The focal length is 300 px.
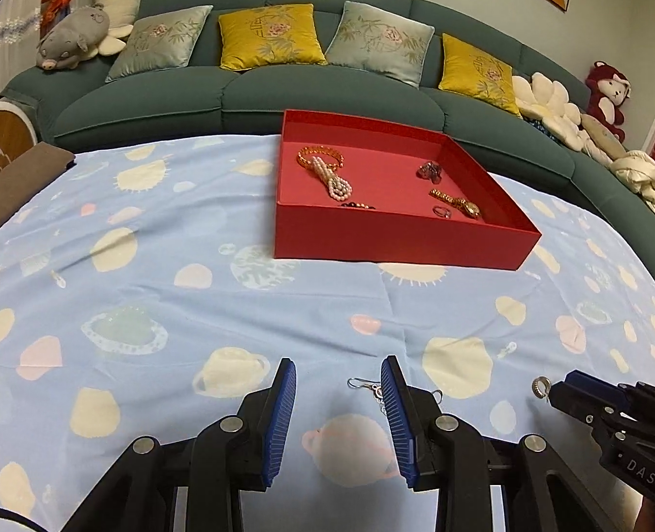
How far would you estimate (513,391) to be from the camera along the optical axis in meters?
0.17

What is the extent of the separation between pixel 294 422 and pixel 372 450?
45 millimetres

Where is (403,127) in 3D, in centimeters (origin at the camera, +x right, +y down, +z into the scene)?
(10.5, -19.8, 38.6)

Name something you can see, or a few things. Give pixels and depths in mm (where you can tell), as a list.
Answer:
- amber bracelet (320, 154)
- green sofa (337, 94): 805 mm
- dark clip (429, 171): 365 mm
- brown pouch (17, 186)
- red tray (400, 237): 220 mm
- hoop (539, 387)

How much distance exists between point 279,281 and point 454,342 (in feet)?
0.42

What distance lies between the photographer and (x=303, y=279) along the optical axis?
0.21 metres

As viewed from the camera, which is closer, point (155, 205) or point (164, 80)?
point (155, 205)

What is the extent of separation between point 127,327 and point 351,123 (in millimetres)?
356

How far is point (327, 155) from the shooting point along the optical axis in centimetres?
37.0

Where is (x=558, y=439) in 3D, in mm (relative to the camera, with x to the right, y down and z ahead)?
(164, 118, 138)

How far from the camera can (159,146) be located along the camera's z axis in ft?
1.15

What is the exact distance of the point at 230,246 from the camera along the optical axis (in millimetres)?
231

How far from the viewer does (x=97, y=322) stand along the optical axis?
16.1cm

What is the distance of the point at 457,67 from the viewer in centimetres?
104.6

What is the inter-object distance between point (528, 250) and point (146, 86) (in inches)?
44.24

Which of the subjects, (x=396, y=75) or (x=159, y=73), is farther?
(x=396, y=75)

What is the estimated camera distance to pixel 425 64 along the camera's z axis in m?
1.11

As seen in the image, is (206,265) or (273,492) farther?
(206,265)
